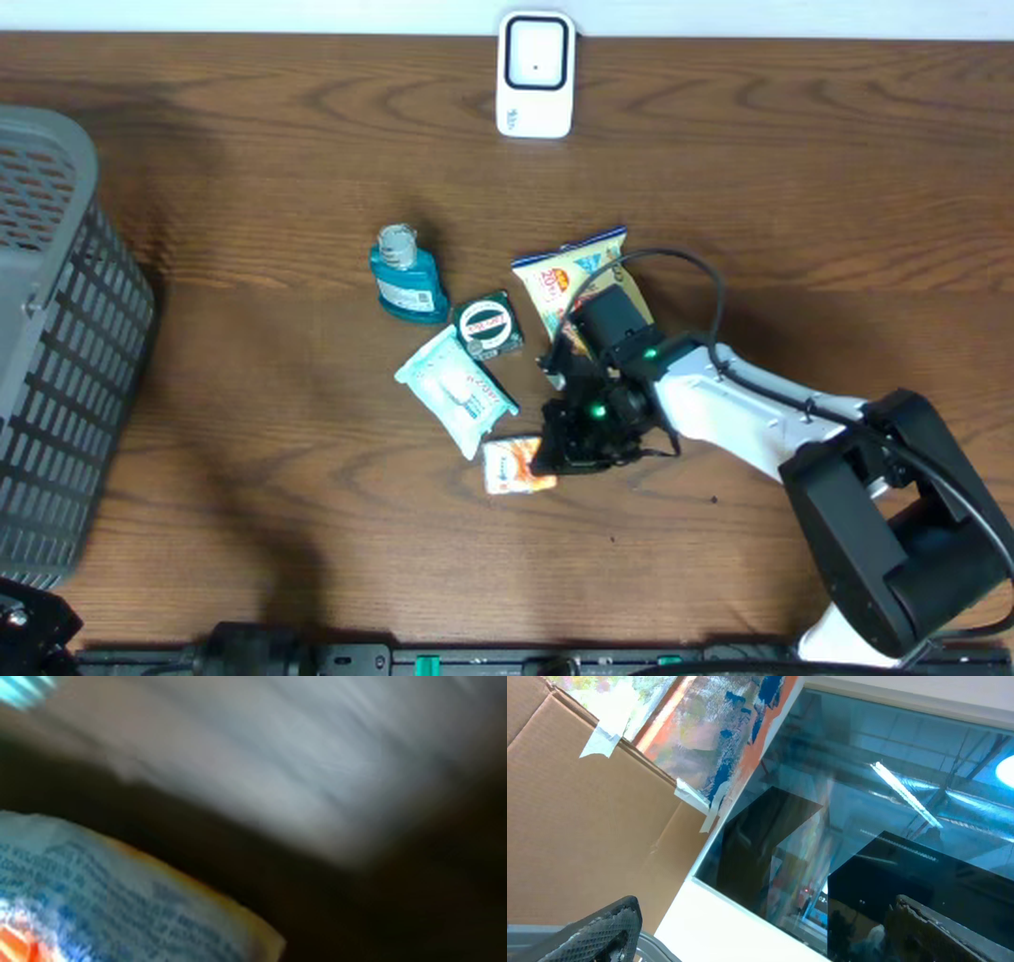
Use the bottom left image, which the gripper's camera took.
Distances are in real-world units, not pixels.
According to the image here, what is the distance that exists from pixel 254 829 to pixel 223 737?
0.038 feet

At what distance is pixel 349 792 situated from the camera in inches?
2.74

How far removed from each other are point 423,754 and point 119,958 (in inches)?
1.51

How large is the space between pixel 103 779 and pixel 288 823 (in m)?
0.027

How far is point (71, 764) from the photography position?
8.6 cm

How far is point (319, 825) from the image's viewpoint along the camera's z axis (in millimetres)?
73

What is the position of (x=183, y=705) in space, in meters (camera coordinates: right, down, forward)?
(-0.008, -0.013, 0.074)

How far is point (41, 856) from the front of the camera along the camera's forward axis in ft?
0.244

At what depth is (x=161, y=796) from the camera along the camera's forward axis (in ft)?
0.266

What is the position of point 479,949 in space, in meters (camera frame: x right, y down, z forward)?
(0.023, 0.014, 0.070)

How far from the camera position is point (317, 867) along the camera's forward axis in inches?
2.96

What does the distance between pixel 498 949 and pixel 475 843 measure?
12mm

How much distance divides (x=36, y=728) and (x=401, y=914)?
54 mm

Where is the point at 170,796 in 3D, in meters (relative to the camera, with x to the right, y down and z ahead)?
(-0.011, -0.003, 0.080)

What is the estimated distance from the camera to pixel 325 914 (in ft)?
0.253

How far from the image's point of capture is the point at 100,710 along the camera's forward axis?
0.080 metres

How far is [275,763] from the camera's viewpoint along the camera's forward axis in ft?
0.236

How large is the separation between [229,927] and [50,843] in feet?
0.082
